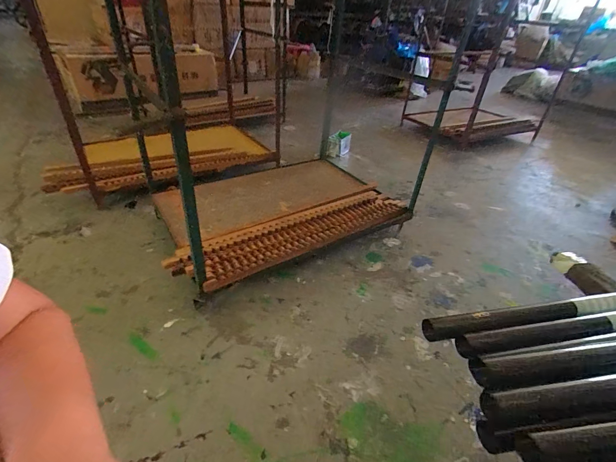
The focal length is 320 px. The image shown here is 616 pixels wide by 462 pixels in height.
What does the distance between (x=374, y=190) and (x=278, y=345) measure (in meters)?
0.81

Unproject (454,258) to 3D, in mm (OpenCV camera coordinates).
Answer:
(592, 112, 1303)

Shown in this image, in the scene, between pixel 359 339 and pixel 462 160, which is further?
pixel 462 160

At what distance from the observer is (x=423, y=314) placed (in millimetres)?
1076

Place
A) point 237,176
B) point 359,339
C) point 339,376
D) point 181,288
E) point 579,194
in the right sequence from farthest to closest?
point 579,194
point 237,176
point 181,288
point 359,339
point 339,376

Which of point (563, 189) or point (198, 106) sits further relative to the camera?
point (198, 106)

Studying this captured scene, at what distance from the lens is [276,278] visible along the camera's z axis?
1.18 m

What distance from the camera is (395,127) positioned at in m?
2.46

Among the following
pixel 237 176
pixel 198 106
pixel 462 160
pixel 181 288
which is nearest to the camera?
pixel 181 288

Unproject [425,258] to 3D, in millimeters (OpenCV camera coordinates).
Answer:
(475, 110, 1299)

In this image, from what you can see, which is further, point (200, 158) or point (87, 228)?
point (200, 158)

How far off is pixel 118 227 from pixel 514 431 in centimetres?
146.4

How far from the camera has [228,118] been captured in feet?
7.58

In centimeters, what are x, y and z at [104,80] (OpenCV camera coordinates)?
(-146.5, -108.4, 231.1)

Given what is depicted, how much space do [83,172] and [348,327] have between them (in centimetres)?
132.3

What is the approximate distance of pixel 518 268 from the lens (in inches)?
48.81

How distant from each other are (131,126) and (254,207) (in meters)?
1.25

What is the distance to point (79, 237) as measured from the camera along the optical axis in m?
1.29

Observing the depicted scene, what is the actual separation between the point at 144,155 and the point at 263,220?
0.66 metres

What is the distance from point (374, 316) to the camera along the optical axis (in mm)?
1059

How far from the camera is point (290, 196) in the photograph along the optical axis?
1.50 m

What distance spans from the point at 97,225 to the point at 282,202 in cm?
78.2

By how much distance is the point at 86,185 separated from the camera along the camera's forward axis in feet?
4.65
